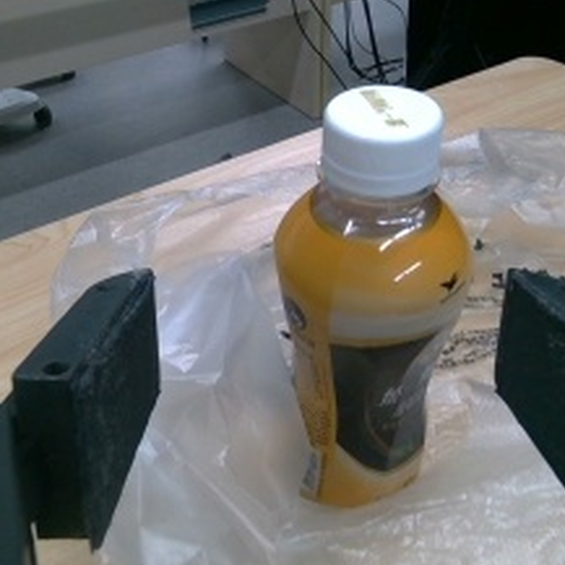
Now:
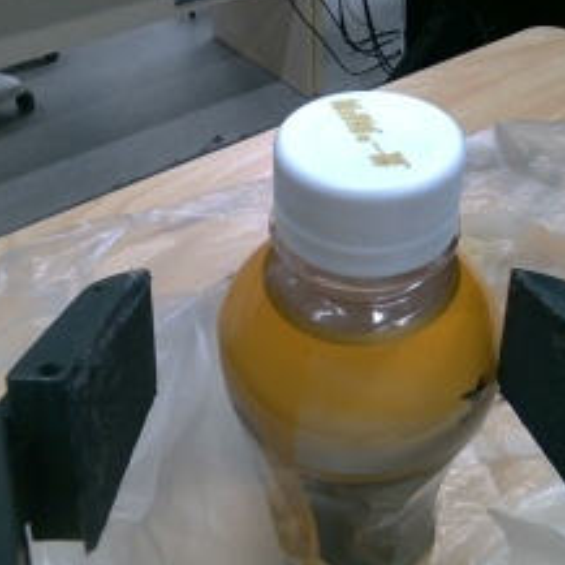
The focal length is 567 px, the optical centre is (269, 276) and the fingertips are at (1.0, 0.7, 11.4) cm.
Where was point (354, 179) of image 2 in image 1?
[374, 133]
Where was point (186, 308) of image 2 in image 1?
[233, 261]
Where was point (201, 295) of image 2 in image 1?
[244, 253]
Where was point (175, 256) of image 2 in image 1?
[216, 230]
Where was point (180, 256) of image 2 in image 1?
[220, 230]
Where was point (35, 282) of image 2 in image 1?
[112, 240]
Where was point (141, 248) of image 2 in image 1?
[191, 221]
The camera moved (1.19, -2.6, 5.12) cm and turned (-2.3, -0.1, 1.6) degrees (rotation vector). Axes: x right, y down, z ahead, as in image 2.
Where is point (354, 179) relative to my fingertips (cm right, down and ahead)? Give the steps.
Match in image 1: (374, 133)
Lens distortion: small
Without the rotation = (374, 133) rotated by (2.3, 0.1, -1.6) degrees = (372, 106)
Parallax in y = 106 - 179 = -73 px
Pixels from centre = 106 - 276 = -170 px
Depth = (focal length * move down - pixels from centre * move ahead) / parallax = (567 * (-2.6) - (-170) * 5.12) / (-73) = (-1474.2 - (-870.4)) / (-73) = -603.8 / (-73) = 8.3 cm
Right of the camera = (x - centre x) * depth / focal length = (354 - 269) * 8.3 / 567 = 1.2 cm
Down from the camera = (y - centre y) * depth / focal length = (179 - 276) * 8.3 / 567 = -1.4 cm
From the fingertips = (right, down, depth) - fingertips = (1.2, -1.4, 8.3) - (1.0, 0.7, 11.4) = (0.2, -2.1, -3.1) cm
Is that point where the fingertips would close? no
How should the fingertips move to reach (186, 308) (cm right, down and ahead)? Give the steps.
Match in image 1: (233, 261)
Lens distortion: small
Without the rotation = (233, 261) rotated by (2.3, 0.1, -1.6) degrees = (233, 239)
Parallax in y = 239 - 308 = -69 px
Pixels from centre = 239 - 276 = -37 px
Depth = (focal length * move down - pixels from centre * move ahead) / parallax = (567 * (-2.6) - (-37) * 5.12) / (-69) = (-1474.2 - (-189.44)) / (-69) = -1284.76 / (-69) = 18.6 cm
Right of the camera = (x - centre x) * depth / focal length = (186 - 269) * 18.6 / 567 = -2.7 cm
Down from the camera = (y - centre y) * depth / focal length = (308 - 276) * 18.6 / 567 = 1.0 cm
From the fingertips = (right, down, depth) - fingertips = (-2.7, 1.0, 18.6) - (1.0, 0.7, 11.4) = (-3.7, 0.3, 7.2) cm
Is that point where the fingertips would close? no
